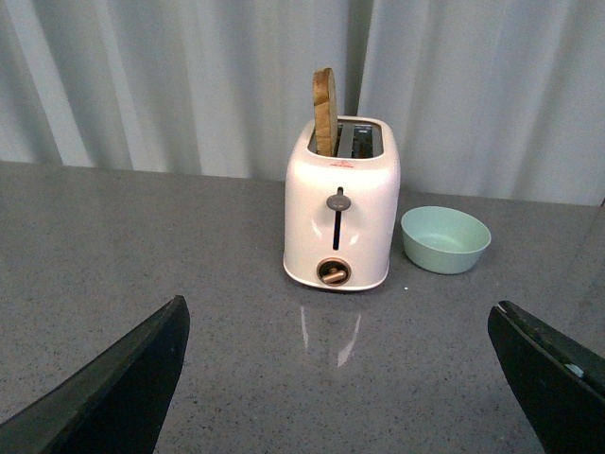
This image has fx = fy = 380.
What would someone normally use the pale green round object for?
It looks like a bowl, which is normally used for holding food.

Give me the range from the camera to point column 425, row 86. Answer in a sentence.
Its depth is about 62.8 cm.

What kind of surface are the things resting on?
They are resting on a dark grey, speckled tabletop or counter.

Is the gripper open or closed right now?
The gripper is open, with its two dark fingers spread well apart.

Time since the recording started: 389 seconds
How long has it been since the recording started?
It has been 389 seconds since the recording started.

